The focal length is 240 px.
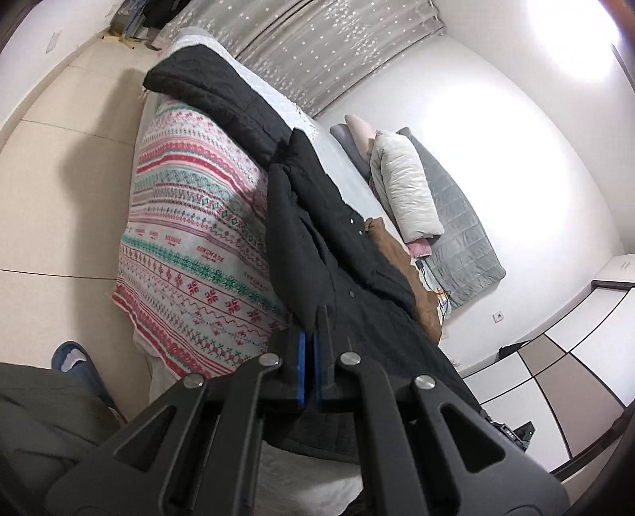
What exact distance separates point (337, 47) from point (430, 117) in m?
1.24

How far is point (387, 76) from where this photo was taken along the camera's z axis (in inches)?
90.55

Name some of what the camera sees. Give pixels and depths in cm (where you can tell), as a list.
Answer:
- large black quilted coat [341, 254]
- blue slipper [75, 364]
- grey quilt [460, 230]: 186.5 cm
- sleeve [214, 95]: 40.1 cm
- white pillow [408, 183]: 161.4 cm

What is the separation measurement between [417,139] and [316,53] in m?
1.40

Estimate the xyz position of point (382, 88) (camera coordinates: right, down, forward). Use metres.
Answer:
(0.868, -1.980, 2.351)

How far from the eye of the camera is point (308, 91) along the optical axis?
2349mm

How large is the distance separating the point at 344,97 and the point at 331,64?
0.54m

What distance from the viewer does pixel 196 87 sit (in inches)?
15.20

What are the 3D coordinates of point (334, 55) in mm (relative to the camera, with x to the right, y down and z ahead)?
(264, -2151, 2009)

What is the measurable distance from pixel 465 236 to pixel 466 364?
46.69 inches

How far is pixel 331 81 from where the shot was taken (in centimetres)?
233.3

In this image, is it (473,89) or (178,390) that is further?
(473,89)

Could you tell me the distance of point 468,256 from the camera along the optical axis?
1795mm

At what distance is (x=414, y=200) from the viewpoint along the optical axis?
1.62 m

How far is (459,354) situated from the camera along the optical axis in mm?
1838

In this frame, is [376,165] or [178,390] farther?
[376,165]

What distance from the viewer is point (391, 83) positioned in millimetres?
2278
